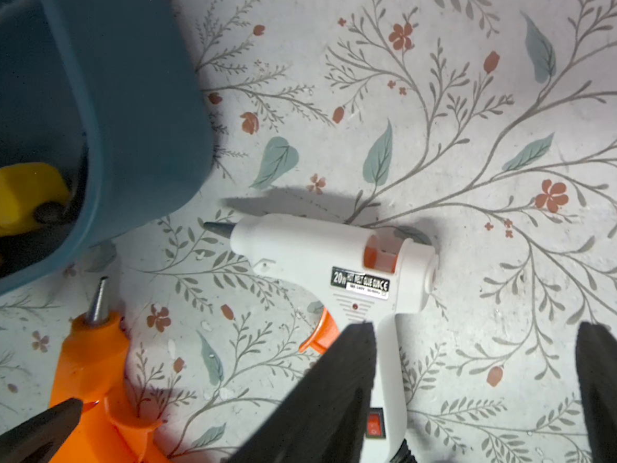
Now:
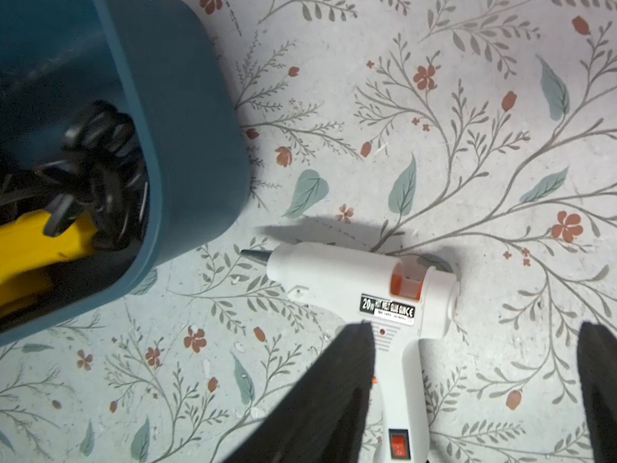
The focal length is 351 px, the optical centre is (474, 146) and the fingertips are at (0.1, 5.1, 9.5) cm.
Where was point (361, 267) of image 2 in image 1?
[333, 240]
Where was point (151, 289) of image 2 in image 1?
[110, 266]
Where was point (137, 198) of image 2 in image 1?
[84, 168]
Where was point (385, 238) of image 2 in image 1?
[360, 209]
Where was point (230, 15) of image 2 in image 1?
out of view
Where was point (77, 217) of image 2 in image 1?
[16, 187]
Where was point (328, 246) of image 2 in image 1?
[298, 218]
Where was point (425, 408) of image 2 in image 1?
[403, 386]
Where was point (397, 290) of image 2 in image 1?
[372, 263]
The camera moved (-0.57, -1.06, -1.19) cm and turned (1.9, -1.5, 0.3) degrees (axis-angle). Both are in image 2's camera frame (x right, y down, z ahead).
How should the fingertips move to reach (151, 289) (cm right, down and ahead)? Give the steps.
Match in image 1: (110, 266)
Lens distortion: small
With the camera's turn undone = (110, 266) rotated by (-1.9, 1.5, -0.3) degrees = (125, 278)
Disparity in x = 125 - 151 = -26 px
Pixels from centre = 125 - 474 = -349 px
Depth = (focal length * move right - pixels from centre * move ahead) / disparity = (351 * (-0.57) - (-349) * (-1.19)) / (-26) = (-200.07 - 415.31) / (-26) = -615.38 / (-26) = 23.7 cm
Right of the camera: about -21.8 cm
Down from the camera: about 9.0 cm
From the fingertips = (right, down, depth) - fingertips = (-21.8, 9.0, 23.7) - (0.1, 5.1, 9.5) = (-21.9, 3.9, 14.2) cm
Would closing now pinch that exact spot? no
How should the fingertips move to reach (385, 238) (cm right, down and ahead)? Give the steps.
Match in image 1: (360, 209)
Lens distortion: small, but non-square pixels can throw off triangulation
Depth: about 20.2 cm
Right of the camera: about -5.1 cm
Down from the camera: about 4.9 cm
From the fingertips = (right, down, depth) - fingertips = (-5.1, 4.9, 20.2) - (0.1, 5.1, 9.5) = (-5.2, -0.2, 10.7) cm
Would closing now pinch that exact spot? no
